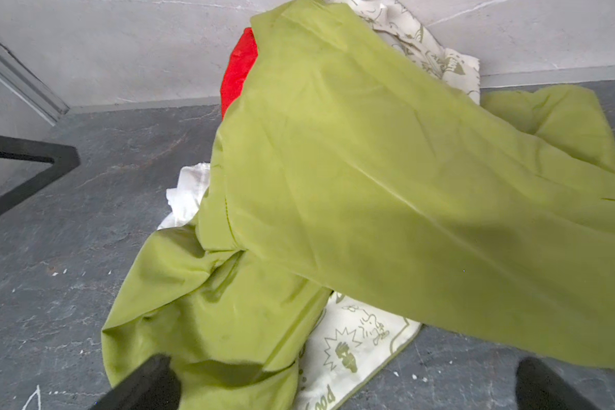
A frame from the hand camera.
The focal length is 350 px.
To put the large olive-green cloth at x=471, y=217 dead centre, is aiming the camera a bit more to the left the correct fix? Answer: No
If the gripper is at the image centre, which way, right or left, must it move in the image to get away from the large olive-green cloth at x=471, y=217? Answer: Left
